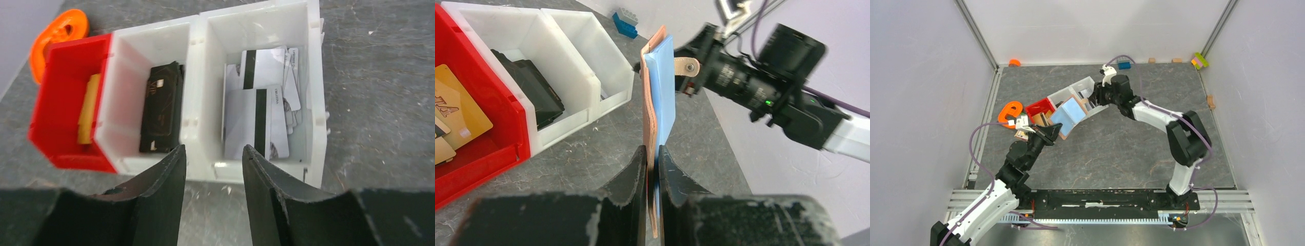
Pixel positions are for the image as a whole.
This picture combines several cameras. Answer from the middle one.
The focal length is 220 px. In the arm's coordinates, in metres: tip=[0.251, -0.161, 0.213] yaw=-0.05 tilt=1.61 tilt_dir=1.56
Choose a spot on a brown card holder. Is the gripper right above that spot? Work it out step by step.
Brown card holder: at (651, 110)
Spot straight below the gripper: (535, 225)
Offset right in the picture ≈ -0.029 m (measured parallel to the ground, though from here the point appears right of the landing spot)
Offset up in the picture ≈ -0.004 m
Picture right, in the arm's axes = (cos(yaw), sin(yaw)) = (cos(-0.05), sin(-0.05)) = (0.999, -0.050)
Picture up, in the arm's axes = (-sin(yaw), cos(yaw)) = (0.050, 0.999)
Move = offset right × picture right + offset up × picture up = -0.029 × (0.999, -0.050) + (-0.004) × (0.050, 0.999) = (-0.029, -0.003) m
New position = tip + move = (0.251, -0.161) + (-0.029, -0.003) = (0.222, -0.164) m
Length of the move = √((-0.029)² + (-0.003)²) = 0.029 m
Lined up (within 0.02 m)? 0.029 ≥ 0.02, so no
